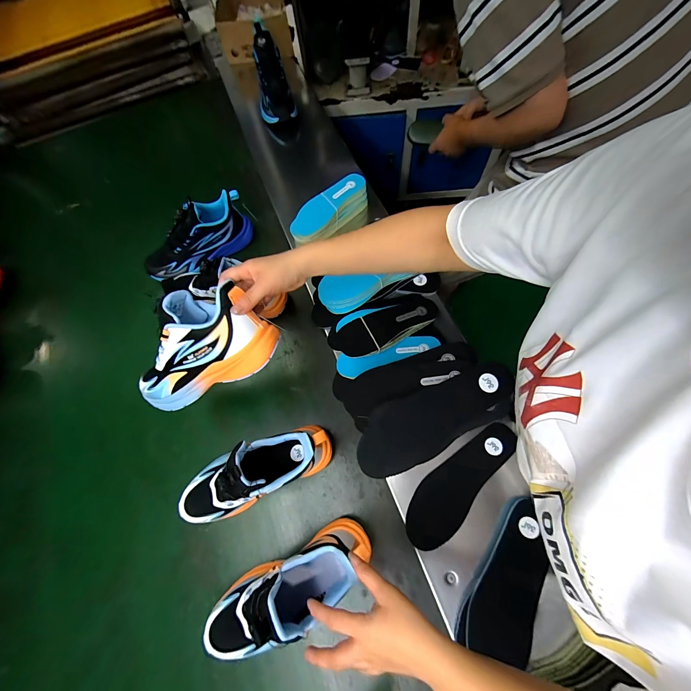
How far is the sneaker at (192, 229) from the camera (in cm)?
63.7
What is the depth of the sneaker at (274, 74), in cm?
77.1
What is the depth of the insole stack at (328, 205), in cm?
65.0
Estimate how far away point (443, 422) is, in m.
0.400
